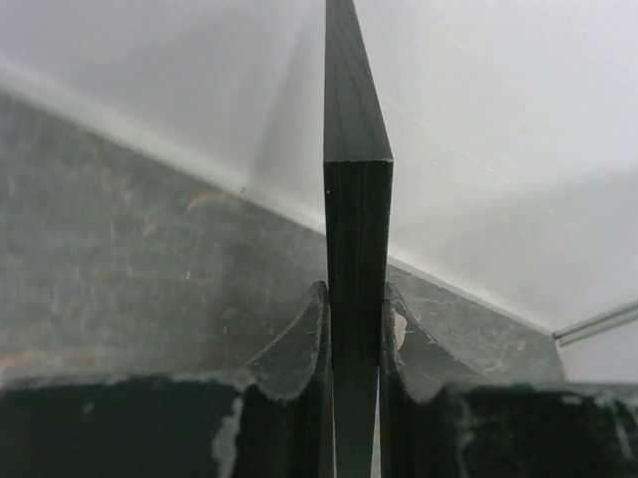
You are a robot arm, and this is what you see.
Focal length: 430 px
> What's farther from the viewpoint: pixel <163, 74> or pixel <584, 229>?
pixel <584, 229>
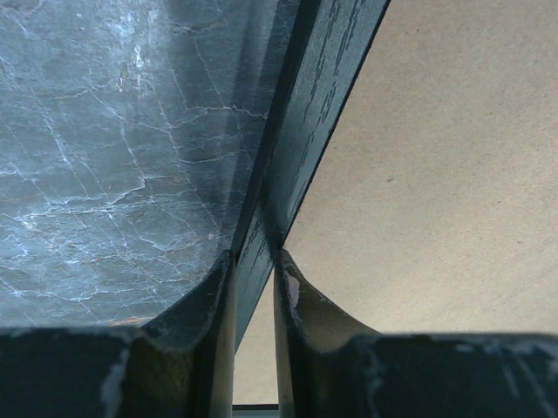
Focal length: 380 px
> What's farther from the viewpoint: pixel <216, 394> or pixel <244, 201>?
pixel <244, 201>
